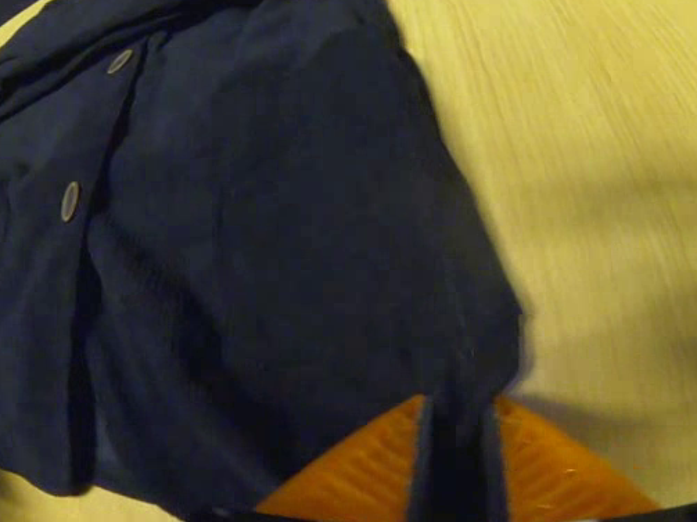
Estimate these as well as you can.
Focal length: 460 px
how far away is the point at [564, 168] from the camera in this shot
14.9 centimetres.
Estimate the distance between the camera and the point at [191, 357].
16.0 centimetres.
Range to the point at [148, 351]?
16.3 centimetres.
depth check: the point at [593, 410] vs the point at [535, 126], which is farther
The point at [535, 126].
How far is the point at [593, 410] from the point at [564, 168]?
9.7 centimetres.
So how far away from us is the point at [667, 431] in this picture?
10.8 centimetres.
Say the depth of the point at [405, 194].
15.9 centimetres.
